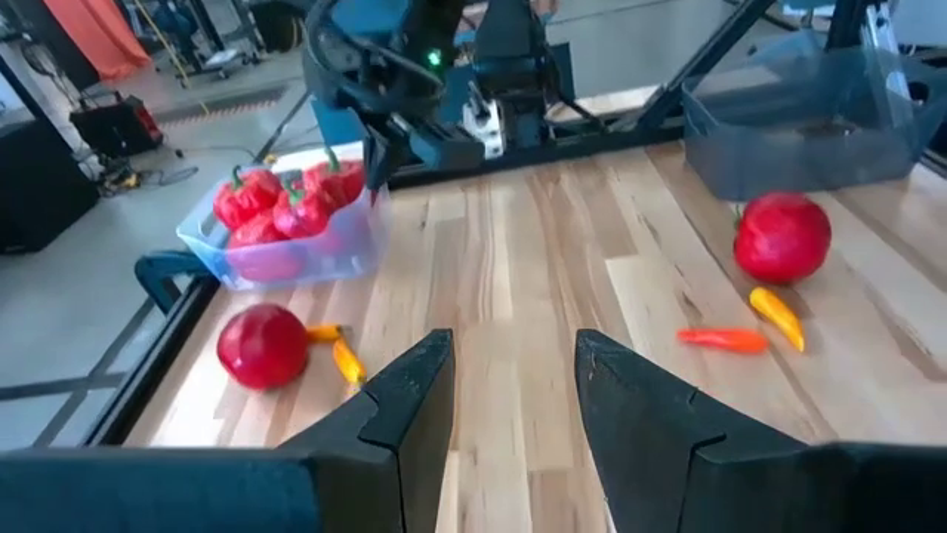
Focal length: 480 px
Planning a pinch grasp: is the small red pepper seen at <247, 194> narrower than the 4 cm finger gap? Return a boolean.
Answer: False
Of the two, the long orange pepper seen at <745, 341> and the small red pepper seen at <247, 194>, which one is farther back? Tell me briefly.
Answer: The small red pepper, by depth.
What's the camera's distance to the red tomato seen at <784, 234>? Tell me briefly.
Answer: Estimated at 34.4 cm.
Measure how far the long orange pepper seen at <745, 341> and the red tomato seen at <784, 234> are from each other. Tell me briefly.
Answer: About 8.5 cm, straight-line.
